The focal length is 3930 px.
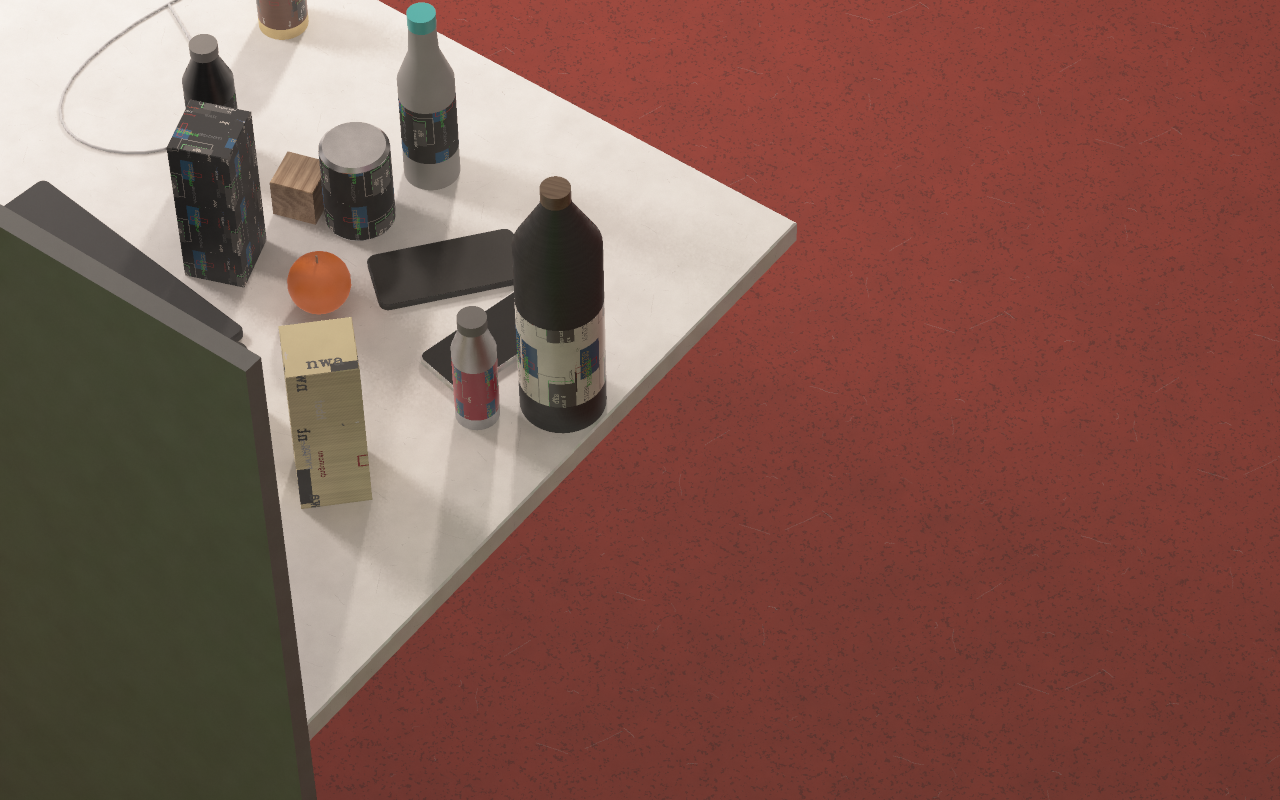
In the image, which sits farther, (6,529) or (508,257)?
(508,257)

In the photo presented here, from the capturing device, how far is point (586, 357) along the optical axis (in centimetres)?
385.1

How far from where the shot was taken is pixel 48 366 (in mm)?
3487

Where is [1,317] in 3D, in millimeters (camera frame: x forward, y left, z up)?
(3483, 567, 73)

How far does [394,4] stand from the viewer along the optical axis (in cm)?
519.0

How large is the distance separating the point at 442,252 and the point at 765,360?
80.1 cm

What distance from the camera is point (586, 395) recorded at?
12.774ft

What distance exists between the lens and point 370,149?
4030 mm

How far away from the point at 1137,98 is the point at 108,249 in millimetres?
1568

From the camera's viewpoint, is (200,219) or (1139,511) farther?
(1139,511)

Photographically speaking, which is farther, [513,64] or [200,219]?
[513,64]

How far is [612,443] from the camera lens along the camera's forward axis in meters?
4.701

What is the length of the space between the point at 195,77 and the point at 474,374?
0.473 m

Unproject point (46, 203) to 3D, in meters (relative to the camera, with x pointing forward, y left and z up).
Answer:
(4.120, 0.623, 0.206)

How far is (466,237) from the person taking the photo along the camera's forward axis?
408.8cm

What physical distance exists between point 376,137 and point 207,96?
18.5 centimetres

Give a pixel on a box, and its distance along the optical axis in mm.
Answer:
[326, 412], 3761 mm

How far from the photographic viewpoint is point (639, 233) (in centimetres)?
410.1
